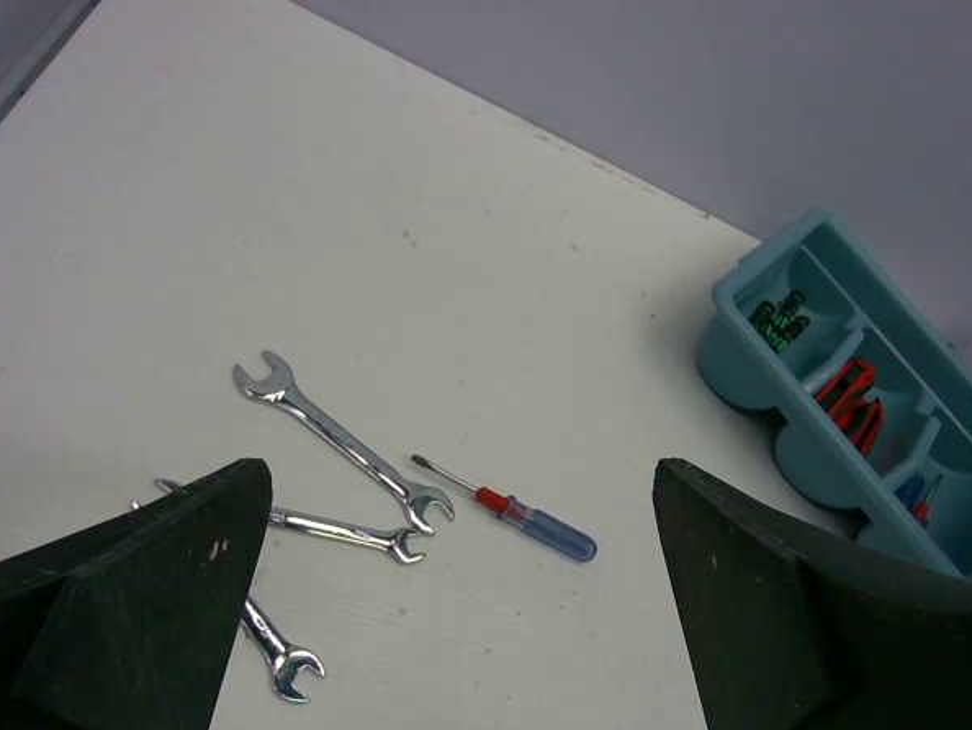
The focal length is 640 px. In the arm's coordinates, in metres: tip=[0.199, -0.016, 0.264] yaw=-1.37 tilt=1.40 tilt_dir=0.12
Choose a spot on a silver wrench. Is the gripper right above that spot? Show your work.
Silver wrench: pixel (287, 658)
Where the gripper would land: (281, 637)
Error right in the picture ≈ 0.006 m
Error up in the picture ≈ -0.012 m
Picture right, in the arm's axes = (cos(yaw), sin(yaw)) = (cos(-1.37), sin(-1.37)) = (0.199, -0.980)
Picture up, in the arm's axes = (-sin(yaw), cos(yaw)) = (0.980, 0.199)
Move = error right × picture right + error up × picture up = 0.006 × (0.199, -0.980) + (-0.012) × (0.980, 0.199) = (-0.011, -0.008) m
Target = tip + move = (0.199, -0.016) + (-0.011, -0.008) = (0.188, -0.024) m
Distance to move = √((-0.011)² + (-0.008)²) = 0.014 m
Lined up (within 0.02 m)? 0.014 < 0.02, so yes
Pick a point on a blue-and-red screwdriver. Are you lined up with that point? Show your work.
Blue-and-red screwdriver: pixel (537, 524)
Where the gripper would land: (281, 637)
Error right in the picture ≈ 0.172 m
Error up in the picture ≈ 0.089 m
Picture right, in the arm's axes = (cos(yaw), sin(yaw)) = (cos(-1.37), sin(-1.37)) = (0.199, -0.980)
Picture up, in the arm's axes = (-sin(yaw), cos(yaw)) = (0.980, 0.199)
Move = error right × picture right + error up × picture up = 0.172 × (0.199, -0.980) + 0.089 × (0.980, 0.199) = (0.121, -0.151) m
Target = tip + move = (0.199, -0.016) + (0.121, -0.151) = (0.320, -0.167) m
Distance to move = √(0.121² + (-0.151)²) = 0.193 m
Lined up (within 0.02 m)? 0.193 ≥ 0.02, so no
